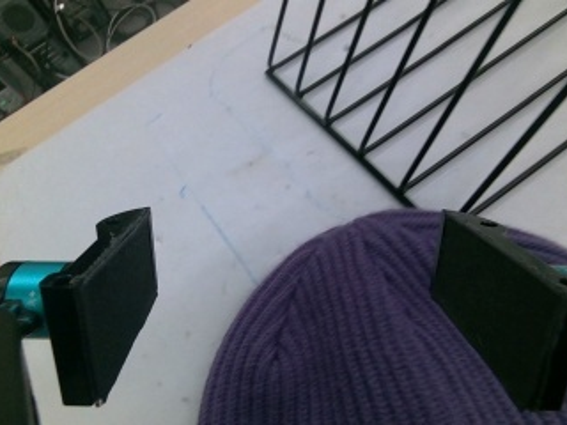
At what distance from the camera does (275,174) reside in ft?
0.77

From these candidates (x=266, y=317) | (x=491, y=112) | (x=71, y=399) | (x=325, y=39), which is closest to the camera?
(x=71, y=399)

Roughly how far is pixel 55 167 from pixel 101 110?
5.5cm

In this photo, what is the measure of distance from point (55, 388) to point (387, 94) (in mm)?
242

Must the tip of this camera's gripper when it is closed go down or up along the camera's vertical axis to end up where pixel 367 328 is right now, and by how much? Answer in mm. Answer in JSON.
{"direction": "down", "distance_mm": 41}

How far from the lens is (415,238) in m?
0.17

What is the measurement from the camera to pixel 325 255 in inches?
7.03

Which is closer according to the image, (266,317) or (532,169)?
(266,317)

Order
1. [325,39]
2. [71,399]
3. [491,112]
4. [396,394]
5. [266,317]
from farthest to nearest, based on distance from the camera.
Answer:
[325,39], [491,112], [266,317], [396,394], [71,399]

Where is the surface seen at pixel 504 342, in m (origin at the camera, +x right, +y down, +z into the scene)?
(0.044, 0.026, 0.080)

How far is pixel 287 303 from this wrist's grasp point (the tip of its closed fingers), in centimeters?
7.2

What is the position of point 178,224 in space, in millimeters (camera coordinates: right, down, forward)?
(-64, 7, 230)

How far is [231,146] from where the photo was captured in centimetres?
24.9

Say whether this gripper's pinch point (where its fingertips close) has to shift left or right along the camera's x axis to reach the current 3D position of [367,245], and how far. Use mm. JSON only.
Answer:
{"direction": "right", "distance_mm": 36}

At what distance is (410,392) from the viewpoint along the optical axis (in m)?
0.15

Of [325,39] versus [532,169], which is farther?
[325,39]

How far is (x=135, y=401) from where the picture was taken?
0.19m

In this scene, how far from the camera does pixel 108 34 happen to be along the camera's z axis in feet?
4.45

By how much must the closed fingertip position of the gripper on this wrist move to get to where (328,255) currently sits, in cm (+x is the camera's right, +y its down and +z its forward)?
(1.9, 1.3, 6.5)

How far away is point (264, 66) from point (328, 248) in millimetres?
159

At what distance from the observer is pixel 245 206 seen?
0.747 feet

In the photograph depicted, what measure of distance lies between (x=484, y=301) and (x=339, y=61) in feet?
0.71

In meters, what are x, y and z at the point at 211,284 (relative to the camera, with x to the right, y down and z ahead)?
(-0.040, 0.039, 0.210)

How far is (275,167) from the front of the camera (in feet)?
0.78

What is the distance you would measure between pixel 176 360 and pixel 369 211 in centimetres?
12.9

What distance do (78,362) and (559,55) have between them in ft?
0.95
